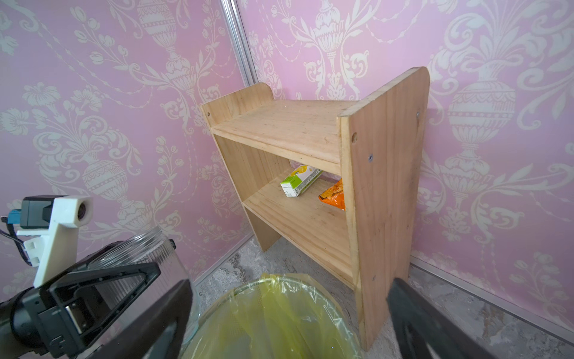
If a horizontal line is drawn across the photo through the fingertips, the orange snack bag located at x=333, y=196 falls above it.
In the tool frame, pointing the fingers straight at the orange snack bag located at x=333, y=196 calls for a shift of 10cm right and 15cm down.
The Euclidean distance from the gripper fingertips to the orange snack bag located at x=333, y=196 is 38cm.
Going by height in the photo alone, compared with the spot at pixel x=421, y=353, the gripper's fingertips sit higher.
